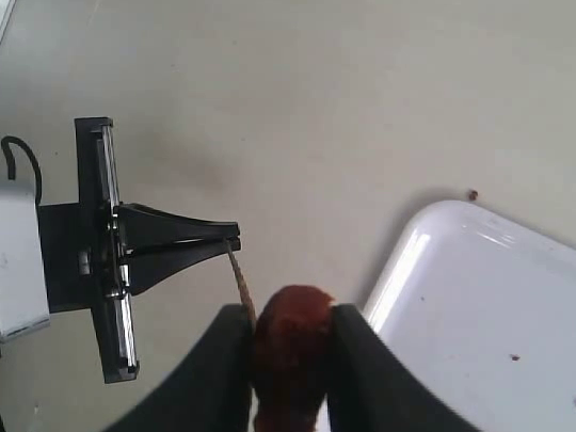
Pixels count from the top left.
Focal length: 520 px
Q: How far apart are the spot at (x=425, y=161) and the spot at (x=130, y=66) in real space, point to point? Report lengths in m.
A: Best guess: 0.447 m.
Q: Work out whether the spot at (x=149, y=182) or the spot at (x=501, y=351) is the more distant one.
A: It would be the spot at (x=149, y=182).
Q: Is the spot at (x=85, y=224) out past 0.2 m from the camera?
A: Yes.
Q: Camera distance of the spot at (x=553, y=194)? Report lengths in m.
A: Close to 0.275 m.
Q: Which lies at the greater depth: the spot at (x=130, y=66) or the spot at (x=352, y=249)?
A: That's the spot at (x=130, y=66).
